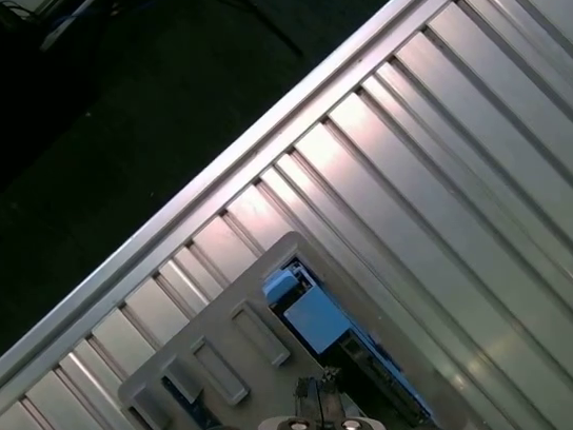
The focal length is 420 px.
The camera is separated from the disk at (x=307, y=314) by 20 cm.
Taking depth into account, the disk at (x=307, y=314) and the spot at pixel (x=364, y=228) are 17 cm apart.
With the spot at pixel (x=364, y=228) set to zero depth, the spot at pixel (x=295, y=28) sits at 86 cm.
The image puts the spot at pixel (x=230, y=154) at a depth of 37 cm.
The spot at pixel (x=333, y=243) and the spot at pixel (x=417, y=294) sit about 8 cm from each other.
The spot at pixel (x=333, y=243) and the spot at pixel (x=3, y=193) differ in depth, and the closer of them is the spot at pixel (x=333, y=243).
